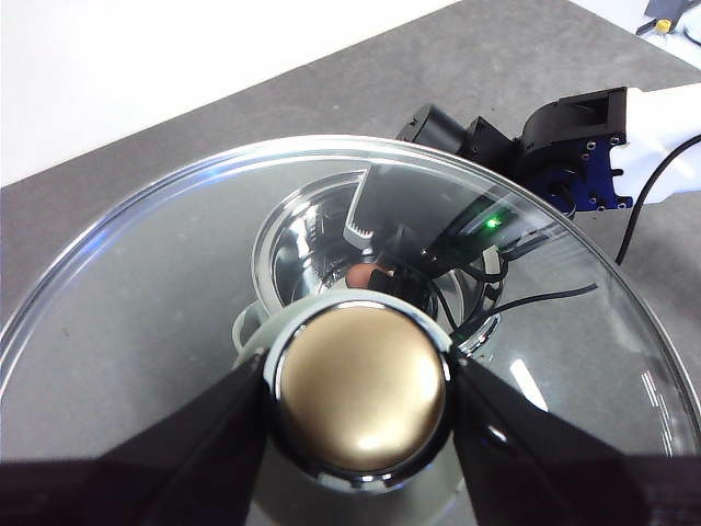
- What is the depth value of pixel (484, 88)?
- 844 millimetres
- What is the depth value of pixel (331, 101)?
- 818 millimetres
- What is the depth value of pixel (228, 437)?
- 93 millimetres
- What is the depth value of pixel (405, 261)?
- 223 millimetres
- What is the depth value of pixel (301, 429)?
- 105 millimetres
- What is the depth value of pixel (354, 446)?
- 102 millimetres
